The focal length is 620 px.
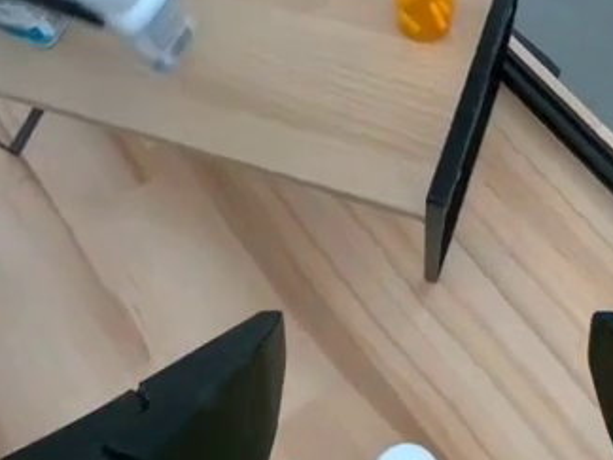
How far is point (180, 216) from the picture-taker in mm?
552

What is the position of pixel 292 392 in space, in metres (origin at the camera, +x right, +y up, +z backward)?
(-0.009, -0.127, -0.486)

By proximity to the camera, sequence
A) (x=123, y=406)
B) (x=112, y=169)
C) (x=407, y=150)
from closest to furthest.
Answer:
(x=123, y=406) < (x=407, y=150) < (x=112, y=169)

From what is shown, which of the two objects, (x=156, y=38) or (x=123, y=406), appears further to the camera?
(x=156, y=38)

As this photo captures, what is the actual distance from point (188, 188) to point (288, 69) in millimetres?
189

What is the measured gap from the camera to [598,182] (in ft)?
1.639

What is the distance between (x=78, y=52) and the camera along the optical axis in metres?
0.440

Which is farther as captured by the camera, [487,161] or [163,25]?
[487,161]

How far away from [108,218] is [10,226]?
89 millimetres

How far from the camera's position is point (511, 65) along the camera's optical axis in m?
0.537

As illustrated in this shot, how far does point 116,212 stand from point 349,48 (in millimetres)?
269

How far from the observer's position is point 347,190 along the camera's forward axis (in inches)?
14.77

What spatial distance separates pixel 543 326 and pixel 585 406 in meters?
0.067

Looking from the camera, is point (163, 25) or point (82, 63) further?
point (82, 63)

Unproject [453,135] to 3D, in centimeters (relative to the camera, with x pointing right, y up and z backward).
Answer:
(8.3, 5.4, -34.0)

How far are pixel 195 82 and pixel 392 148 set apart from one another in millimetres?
139

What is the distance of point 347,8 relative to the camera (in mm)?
418

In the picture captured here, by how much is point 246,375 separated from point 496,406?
1.374 ft

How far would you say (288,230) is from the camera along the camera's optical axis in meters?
0.532

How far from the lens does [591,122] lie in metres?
0.502

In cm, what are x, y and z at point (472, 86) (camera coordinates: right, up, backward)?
(9.7, 8.4, -34.7)

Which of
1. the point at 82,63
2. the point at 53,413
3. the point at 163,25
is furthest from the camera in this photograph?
the point at 53,413

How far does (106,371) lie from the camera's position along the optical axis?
1.694 feet
